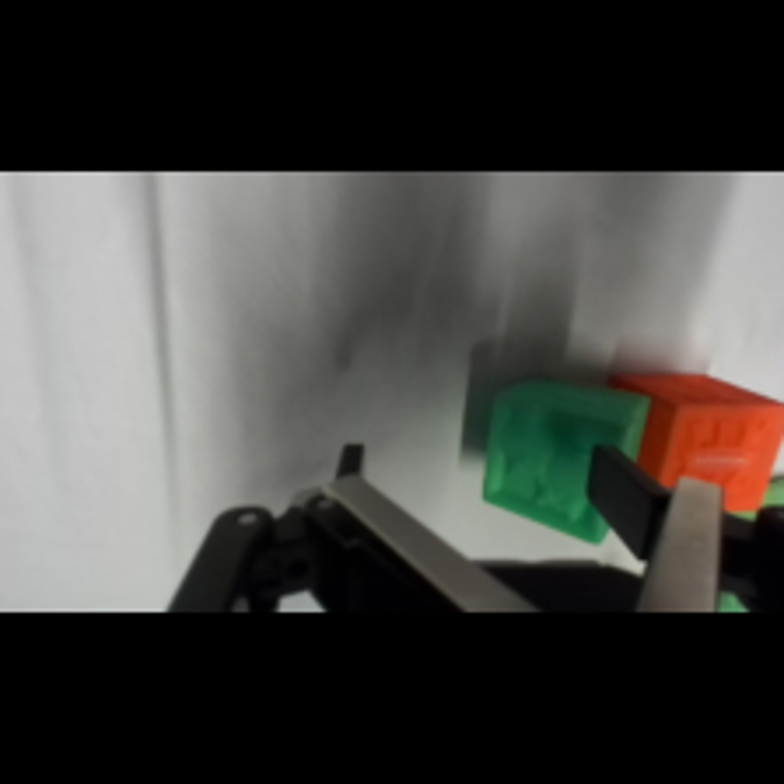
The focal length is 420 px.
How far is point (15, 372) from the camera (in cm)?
20.1
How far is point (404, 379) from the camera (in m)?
0.22
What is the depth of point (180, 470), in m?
0.22
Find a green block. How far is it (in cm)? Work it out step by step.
Pixel: (544, 435)
Edge pixels: (545, 524), (576, 387)
Size in the image = sqrt((576 - 545)^2 + (524 - 387)^2) = 140 px
Actual size: about 6.2 cm
Depth = focal length * actual size / size in the image = 420 * 6.2 / 140 = 18.6 cm
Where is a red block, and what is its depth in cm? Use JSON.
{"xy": [705, 428], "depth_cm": 17.3}
